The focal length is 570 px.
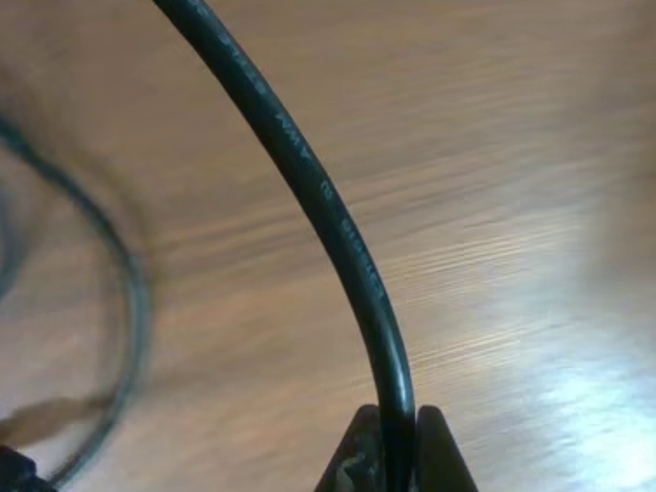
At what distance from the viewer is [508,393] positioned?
0.931 ft

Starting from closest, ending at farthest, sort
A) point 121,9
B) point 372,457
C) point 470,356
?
point 372,457 → point 121,9 → point 470,356

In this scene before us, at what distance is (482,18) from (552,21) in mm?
37

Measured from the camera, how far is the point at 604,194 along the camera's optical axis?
0.28 metres

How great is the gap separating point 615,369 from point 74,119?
286 millimetres

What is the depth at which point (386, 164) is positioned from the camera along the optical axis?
0.26 m

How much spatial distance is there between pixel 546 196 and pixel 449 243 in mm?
57

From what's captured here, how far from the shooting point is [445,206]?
0.864ft

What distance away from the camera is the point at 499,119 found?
261mm

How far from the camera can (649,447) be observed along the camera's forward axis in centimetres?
30.5

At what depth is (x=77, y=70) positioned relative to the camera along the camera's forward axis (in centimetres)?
23.1

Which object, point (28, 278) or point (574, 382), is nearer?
point (28, 278)

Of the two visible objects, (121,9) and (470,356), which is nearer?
(121,9)

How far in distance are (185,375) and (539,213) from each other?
0.596 feet

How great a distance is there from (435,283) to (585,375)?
10.4 cm

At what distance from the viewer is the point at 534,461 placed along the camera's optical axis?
0.960 ft

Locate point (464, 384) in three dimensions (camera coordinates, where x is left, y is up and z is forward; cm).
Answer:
(-6.9, -7.0, 27.9)

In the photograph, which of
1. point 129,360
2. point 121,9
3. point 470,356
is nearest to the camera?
point 121,9

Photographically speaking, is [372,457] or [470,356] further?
[470,356]

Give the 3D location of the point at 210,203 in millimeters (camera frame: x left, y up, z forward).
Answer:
(48, 18, 246)

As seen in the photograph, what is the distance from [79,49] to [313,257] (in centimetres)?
12.2

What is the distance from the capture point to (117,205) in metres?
0.24

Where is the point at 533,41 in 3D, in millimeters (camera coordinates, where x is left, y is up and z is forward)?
(-98, 98, 258)
